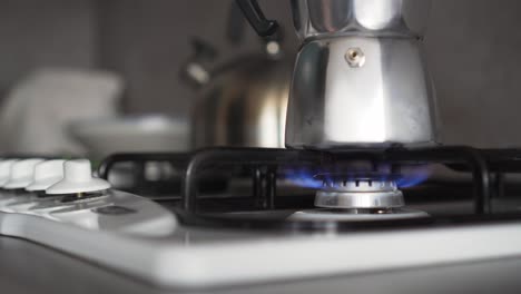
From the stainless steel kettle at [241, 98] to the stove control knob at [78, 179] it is 432 mm.
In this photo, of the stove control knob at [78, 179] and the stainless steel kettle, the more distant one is the stainless steel kettle.
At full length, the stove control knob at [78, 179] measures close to 39 mm.
